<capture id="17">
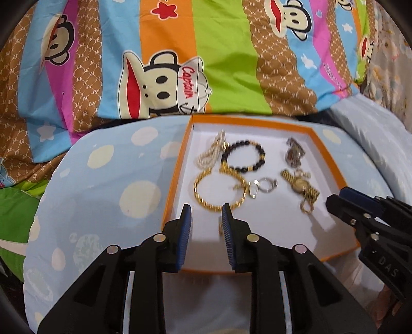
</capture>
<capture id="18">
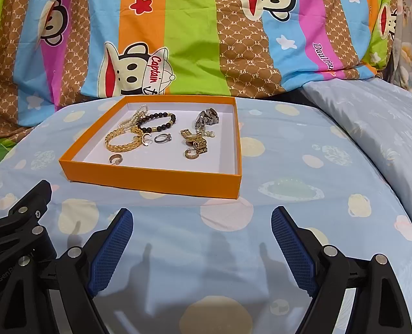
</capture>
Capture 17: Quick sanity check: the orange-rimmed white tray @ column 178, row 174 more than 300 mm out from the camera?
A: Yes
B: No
B

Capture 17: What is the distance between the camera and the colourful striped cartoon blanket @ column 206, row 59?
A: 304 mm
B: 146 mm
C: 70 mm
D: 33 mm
A

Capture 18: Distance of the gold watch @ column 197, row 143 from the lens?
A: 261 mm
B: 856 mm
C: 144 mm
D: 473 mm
A

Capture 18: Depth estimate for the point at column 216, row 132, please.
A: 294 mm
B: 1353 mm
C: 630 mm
A

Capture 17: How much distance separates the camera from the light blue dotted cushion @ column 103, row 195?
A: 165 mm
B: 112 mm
A

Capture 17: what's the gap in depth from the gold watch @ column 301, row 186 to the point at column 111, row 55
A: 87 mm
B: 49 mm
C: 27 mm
A

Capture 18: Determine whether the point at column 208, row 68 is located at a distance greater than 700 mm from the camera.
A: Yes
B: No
B

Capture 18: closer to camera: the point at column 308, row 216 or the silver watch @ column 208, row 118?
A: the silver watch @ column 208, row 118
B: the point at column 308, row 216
B

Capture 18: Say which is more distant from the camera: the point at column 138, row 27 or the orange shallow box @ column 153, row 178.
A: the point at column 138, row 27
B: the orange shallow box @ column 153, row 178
A

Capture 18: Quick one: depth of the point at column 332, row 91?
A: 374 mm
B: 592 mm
A

